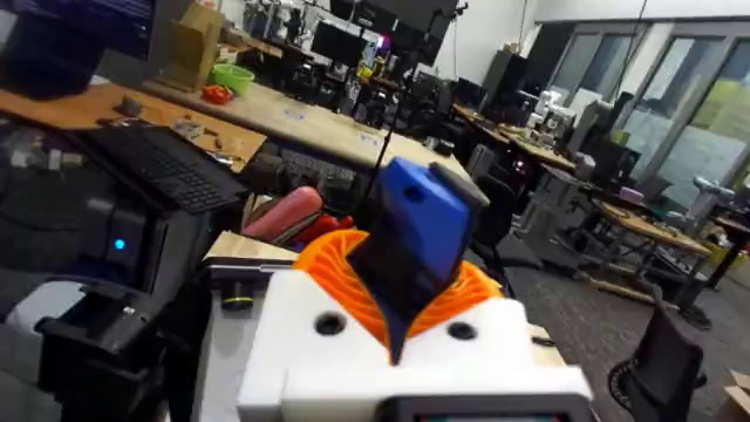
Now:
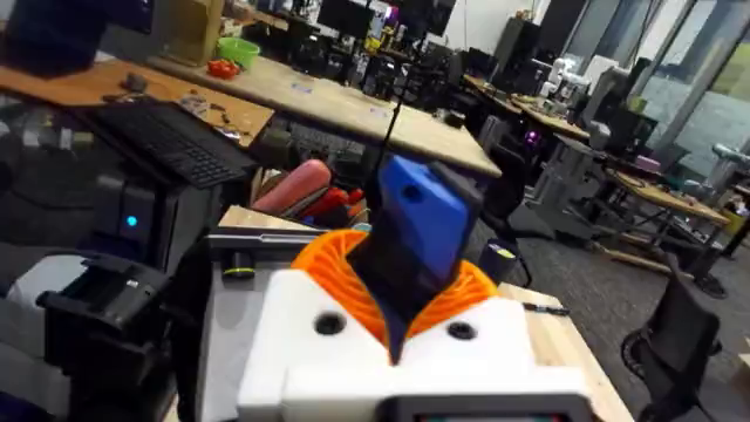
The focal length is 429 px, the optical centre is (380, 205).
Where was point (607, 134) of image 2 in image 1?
[592, 165]
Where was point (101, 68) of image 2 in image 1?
[96, 92]
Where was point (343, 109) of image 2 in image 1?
[335, 136]
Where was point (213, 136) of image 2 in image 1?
[206, 161]
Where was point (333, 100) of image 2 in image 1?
[325, 127]
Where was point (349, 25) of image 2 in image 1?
[342, 53]
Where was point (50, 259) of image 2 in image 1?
[49, 285]
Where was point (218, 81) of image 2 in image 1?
[212, 106]
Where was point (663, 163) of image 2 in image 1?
[647, 194]
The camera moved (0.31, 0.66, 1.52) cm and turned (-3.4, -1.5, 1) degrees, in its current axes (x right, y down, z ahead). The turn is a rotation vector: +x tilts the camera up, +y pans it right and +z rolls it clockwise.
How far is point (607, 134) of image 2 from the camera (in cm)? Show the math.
Same point in image 1: (592, 165)
Lens distortion: small
Without the rotation = (592, 165) rotated by (3.4, 1.5, -1) degrees = (607, 135)
Shift in y = 135 - 134 = 1 px, too small to triangulate
Depth by eye ~ 416.1 cm
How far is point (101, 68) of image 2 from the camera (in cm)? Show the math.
Same point in image 1: (96, 92)
Lens distortion: small
Without the rotation = (96, 92) rotated by (3.4, 1.5, -1) degrees = (105, 71)
Shift in x = 105 - 101 = 4 px, too small to triangulate
Depth by eye ~ 165.8 cm
